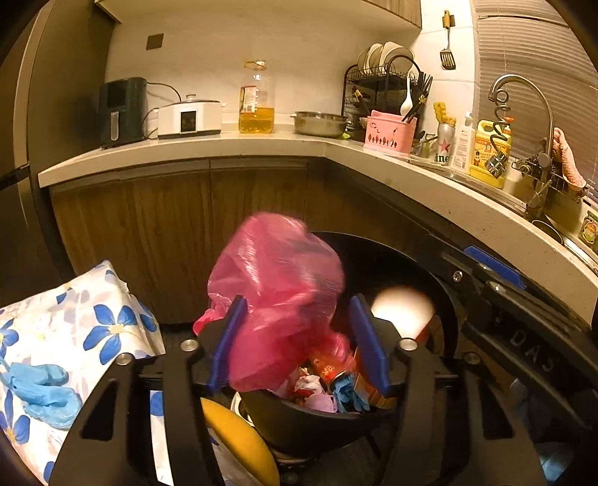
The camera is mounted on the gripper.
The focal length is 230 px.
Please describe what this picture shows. A black gripper holds a crumpled pink plastic bag over a black bin containing rubbish in a kitchen with wooden cabinets and a pale countertop.
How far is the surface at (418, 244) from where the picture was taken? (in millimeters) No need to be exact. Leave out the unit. 380
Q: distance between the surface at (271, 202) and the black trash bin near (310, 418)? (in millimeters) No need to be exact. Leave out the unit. 654
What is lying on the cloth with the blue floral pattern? A crumpled light blue glove
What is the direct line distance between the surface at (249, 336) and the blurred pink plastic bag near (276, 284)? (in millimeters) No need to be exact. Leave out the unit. 34
